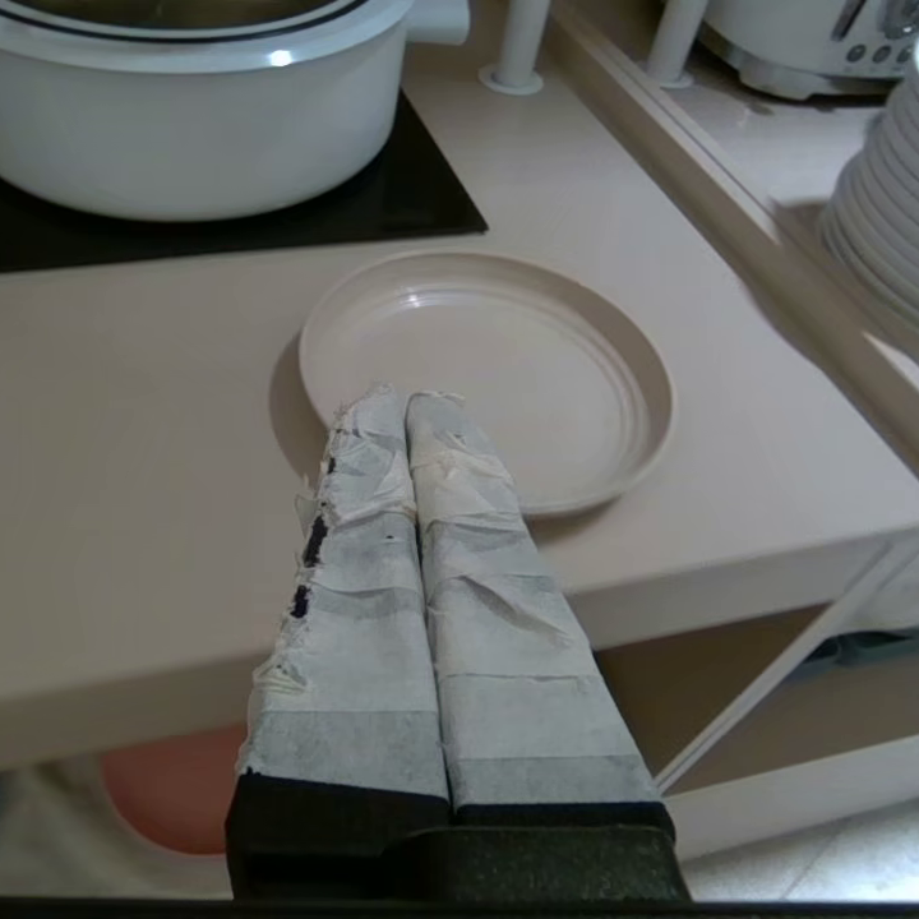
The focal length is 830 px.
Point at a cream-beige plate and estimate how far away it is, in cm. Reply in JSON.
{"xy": [466, 323], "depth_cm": 50.2}
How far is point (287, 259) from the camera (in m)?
0.524
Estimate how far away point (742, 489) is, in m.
0.436
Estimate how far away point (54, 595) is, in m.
0.361
